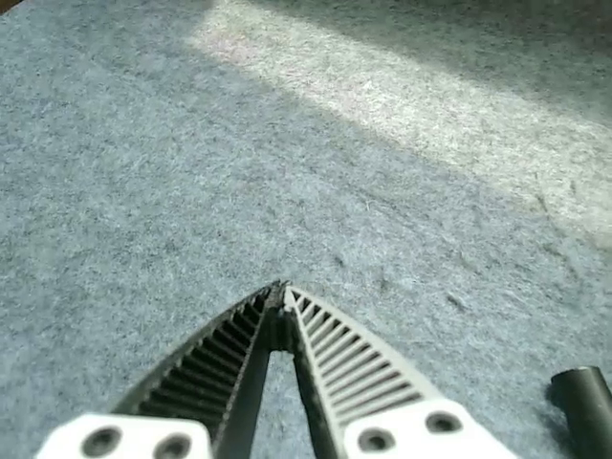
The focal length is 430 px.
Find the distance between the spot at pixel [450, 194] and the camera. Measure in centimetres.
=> 23.0 cm
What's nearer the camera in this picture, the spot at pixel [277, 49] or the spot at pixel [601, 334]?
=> The spot at pixel [601, 334]
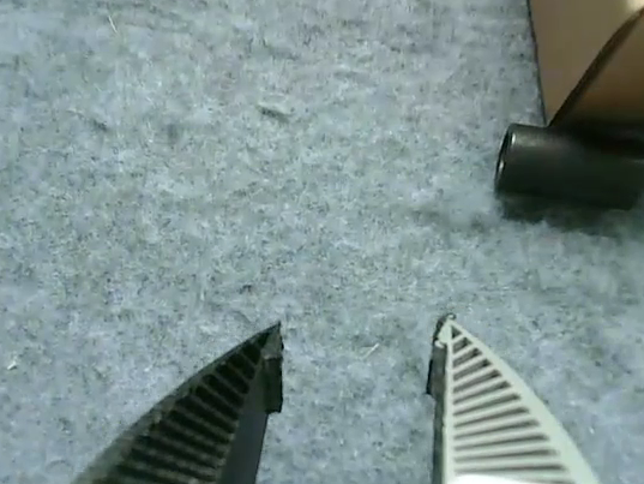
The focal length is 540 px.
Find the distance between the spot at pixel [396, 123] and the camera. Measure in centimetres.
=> 16.3 cm
